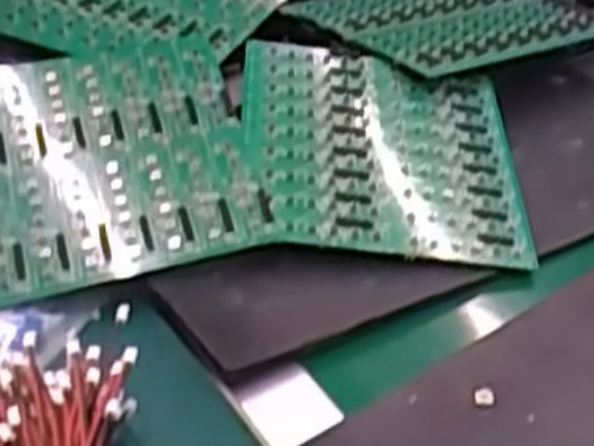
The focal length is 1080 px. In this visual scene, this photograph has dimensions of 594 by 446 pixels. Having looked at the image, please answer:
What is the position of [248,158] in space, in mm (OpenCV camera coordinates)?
(-28, -38, 629)

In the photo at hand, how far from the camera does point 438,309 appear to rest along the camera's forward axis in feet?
1.91

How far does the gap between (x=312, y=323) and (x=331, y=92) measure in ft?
0.64

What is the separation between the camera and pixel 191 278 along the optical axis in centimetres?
57.7

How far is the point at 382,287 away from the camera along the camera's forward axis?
58.4cm

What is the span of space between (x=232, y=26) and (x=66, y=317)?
1.084ft

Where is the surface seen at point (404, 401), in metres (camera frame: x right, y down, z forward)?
(0.051, 0.085, 0.519)

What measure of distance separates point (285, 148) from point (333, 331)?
13.5 cm

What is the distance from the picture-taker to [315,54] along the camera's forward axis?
73.8 centimetres

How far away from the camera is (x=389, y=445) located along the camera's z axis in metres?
0.50

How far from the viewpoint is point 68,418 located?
1.536 feet

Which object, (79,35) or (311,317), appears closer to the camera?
(311,317)

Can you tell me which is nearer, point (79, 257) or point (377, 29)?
point (79, 257)

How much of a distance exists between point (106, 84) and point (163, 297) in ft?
0.52

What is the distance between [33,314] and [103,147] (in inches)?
4.51

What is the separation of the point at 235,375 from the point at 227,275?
67 mm

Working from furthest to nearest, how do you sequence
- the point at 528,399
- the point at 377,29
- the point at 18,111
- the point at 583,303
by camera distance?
the point at 377,29
the point at 18,111
the point at 583,303
the point at 528,399

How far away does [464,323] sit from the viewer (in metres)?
0.59

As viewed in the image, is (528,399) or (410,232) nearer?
(528,399)

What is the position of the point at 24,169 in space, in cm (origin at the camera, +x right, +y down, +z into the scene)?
(-15.4, -3.1, 62.4)

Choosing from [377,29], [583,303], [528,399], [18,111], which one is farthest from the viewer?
[377,29]

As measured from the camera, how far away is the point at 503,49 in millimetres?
755

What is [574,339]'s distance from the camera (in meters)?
0.55
